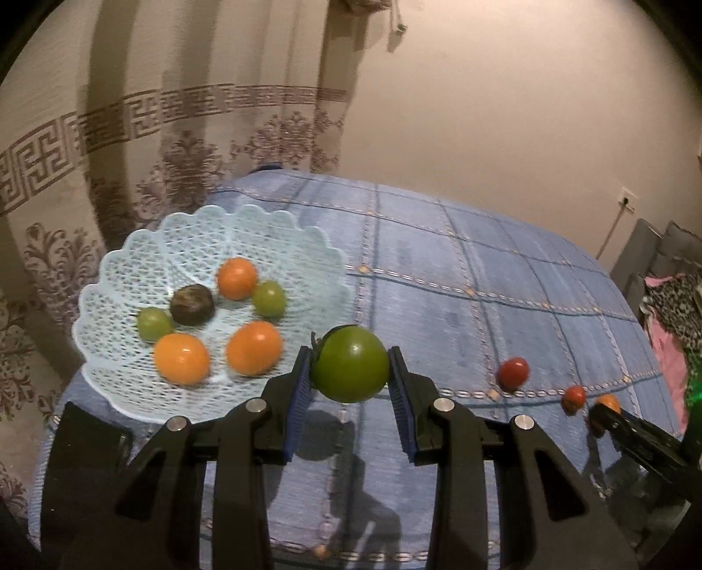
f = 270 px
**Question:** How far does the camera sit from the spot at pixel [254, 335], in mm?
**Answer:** About 168 mm.

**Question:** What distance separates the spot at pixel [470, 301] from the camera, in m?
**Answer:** About 0.281 m.

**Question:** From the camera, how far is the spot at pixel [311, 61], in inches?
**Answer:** About 19.5 in.

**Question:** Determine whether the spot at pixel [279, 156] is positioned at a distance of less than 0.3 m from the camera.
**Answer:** Nope.

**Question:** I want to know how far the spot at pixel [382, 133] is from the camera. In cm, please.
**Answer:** About 96.9 cm.

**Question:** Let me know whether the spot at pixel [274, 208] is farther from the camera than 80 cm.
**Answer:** Nope.

